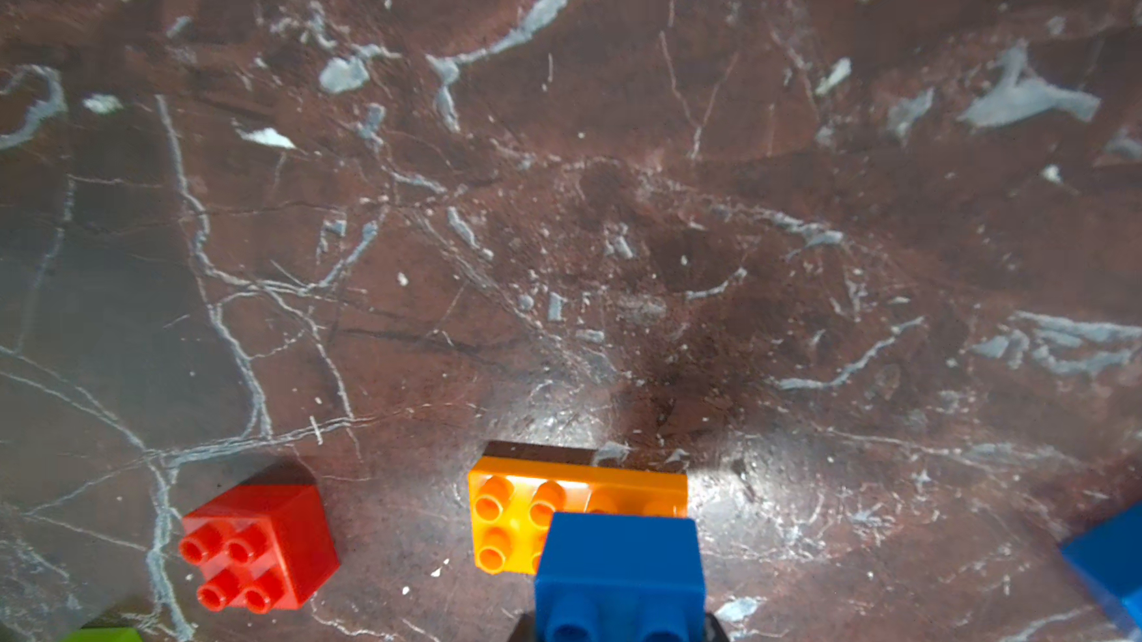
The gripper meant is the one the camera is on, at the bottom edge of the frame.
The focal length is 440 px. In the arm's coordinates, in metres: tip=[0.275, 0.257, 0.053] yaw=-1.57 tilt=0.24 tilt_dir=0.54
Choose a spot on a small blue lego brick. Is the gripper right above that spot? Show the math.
Small blue lego brick: at (619, 584)
Where the gripper would land: (617, 634)
Offset right in the picture ~ 0.001 m
Offset up in the picture ~ 0.019 m
Picture right, in the arm's axes = (cos(yaw), sin(yaw)) = (cos(-1.57), sin(-1.57)) = (0.001, -1.000)
Picture up, in the arm's axes = (-sin(yaw), cos(yaw)) = (1.000, 0.001)
Move = offset right * picture right + offset up * picture up = 0.001 * (0.001, -1.000) + 0.019 * (1.000, 0.001) = (0.019, -0.001) m
Target = tip + move = (0.275, 0.257) + (0.019, -0.001) = (0.294, 0.256) m
Distance to move = sqrt(0.019**2 + (-0.001)**2) = 0.019 m
Lined up (within 0.02 m)? 0.019 < 0.02, so yes
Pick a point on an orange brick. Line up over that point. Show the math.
Orange brick: at (518, 492)
Where the gripper would land: (617, 634)
Offset right in the picture ~ -0.033 m
Offset up in the picture ~ 0.012 m
Picture right, in the arm's axes = (cos(yaw), sin(yaw)) = (cos(-1.57), sin(-1.57)) = (0.001, -1.000)
Picture up, in the arm's axes = (-sin(yaw), cos(yaw)) = (1.000, 0.001)
Move = offset right * picture right + offset up * picture up = -0.033 * (0.001, -1.000) + 0.012 * (1.000, 0.001) = (0.012, 0.033) m
Target = tip + move = (0.275, 0.257) + (0.012, 0.033) = (0.287, 0.290) m
Distance to move = sqrt(0.012**2 + 0.033**2) = 0.035 m
Lined up before the move (within 0.02 m)? 0.035 >= 0.02, so no
